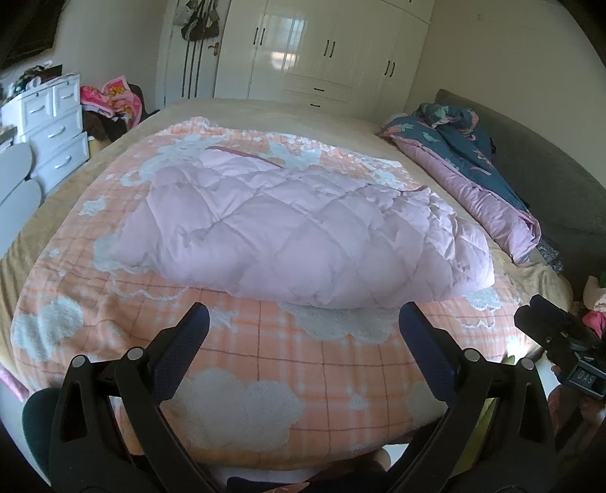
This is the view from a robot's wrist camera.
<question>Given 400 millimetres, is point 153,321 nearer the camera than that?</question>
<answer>yes</answer>
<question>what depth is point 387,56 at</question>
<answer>about 2039 millimetres</answer>
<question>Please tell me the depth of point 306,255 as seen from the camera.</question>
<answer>about 242 millimetres</answer>
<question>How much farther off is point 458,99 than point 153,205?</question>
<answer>about 1312 millimetres</answer>
